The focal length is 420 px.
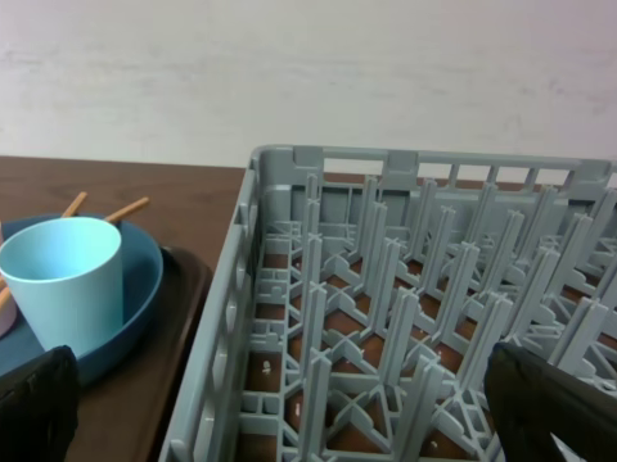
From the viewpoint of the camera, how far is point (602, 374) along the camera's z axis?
1.032 feet

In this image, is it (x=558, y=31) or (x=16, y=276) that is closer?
(x=16, y=276)

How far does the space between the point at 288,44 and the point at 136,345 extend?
15.96 inches

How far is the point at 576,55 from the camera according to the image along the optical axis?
0.537 m

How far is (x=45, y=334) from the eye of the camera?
256 mm

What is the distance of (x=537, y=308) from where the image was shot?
0.348 m

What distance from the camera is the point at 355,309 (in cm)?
34.3

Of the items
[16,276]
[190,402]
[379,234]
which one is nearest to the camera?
[190,402]

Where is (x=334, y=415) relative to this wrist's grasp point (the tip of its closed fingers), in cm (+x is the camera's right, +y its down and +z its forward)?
(2.4, 8.0, 16.7)

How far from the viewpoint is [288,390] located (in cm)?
26.7

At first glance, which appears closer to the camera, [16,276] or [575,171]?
[16,276]

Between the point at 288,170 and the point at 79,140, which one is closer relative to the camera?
the point at 288,170

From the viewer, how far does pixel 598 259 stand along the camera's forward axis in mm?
437

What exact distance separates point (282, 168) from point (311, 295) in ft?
0.682

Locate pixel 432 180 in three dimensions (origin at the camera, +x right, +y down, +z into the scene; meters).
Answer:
(0.120, -0.050, 0.419)

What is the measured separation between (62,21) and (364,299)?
0.513m

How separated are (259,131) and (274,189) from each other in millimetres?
184

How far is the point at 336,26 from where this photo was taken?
51.6cm

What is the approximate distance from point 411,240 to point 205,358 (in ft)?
0.970

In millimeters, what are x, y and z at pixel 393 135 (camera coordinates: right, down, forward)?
(116, -132, 586)

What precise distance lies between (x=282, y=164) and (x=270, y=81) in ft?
0.606

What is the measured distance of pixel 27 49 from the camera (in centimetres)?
52.4

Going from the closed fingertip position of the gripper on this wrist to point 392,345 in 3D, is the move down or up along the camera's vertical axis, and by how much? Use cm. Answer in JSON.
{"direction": "down", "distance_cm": 3.8}

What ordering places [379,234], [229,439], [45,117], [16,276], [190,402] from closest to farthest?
[190,402]
[229,439]
[16,276]
[379,234]
[45,117]

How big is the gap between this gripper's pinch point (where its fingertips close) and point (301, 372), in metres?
0.193

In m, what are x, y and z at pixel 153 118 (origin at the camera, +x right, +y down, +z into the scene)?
(-0.220, -0.160, 0.574)

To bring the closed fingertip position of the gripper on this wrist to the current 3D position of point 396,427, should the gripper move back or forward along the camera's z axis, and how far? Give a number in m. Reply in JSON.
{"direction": "forward", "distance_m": 0.162}
